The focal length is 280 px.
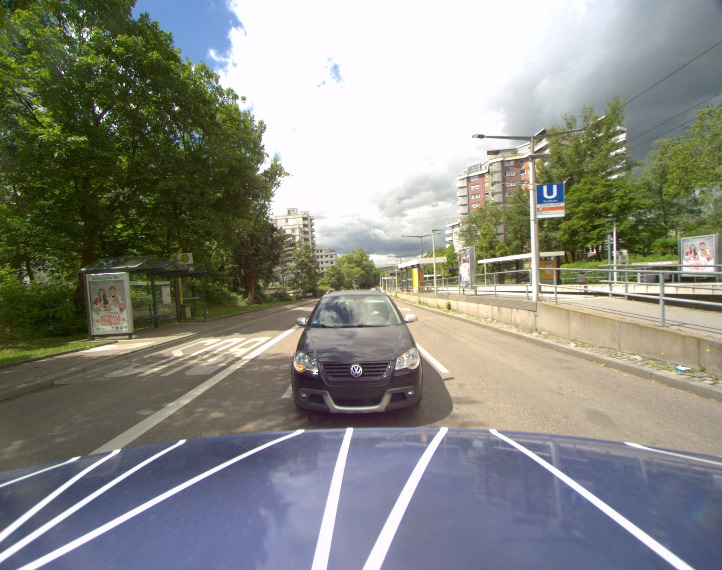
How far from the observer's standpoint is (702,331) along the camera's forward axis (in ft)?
16.3

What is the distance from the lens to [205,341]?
9.50 meters

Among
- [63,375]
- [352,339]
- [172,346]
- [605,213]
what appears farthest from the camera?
[605,213]

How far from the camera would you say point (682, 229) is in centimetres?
4282

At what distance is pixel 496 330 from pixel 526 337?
1311mm

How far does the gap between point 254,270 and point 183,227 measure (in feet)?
49.3

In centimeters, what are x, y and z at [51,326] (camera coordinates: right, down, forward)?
(-1289, 172, 1100)

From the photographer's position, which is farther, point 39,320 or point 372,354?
point 39,320

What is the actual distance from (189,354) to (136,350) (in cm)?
142

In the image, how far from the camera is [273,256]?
2887 centimetres

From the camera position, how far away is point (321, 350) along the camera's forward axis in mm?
3346

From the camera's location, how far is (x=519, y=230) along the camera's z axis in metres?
48.5

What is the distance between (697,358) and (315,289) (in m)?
45.8

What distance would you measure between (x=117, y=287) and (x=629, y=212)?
4999cm

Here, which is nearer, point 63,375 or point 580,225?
point 63,375

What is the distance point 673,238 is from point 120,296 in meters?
52.4

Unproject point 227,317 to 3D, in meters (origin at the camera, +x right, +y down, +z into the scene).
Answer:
(-7.77, 1.87, 15.81)

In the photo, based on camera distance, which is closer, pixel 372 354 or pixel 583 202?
pixel 372 354

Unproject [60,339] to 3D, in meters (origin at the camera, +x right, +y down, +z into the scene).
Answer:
(-11.63, 2.11, 10.24)

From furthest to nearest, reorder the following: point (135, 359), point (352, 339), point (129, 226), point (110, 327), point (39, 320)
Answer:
point (129, 226) → point (39, 320) → point (110, 327) → point (135, 359) → point (352, 339)

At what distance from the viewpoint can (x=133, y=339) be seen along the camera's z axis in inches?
377

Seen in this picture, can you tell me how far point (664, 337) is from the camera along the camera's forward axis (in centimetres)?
467

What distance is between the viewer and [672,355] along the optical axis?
174 inches
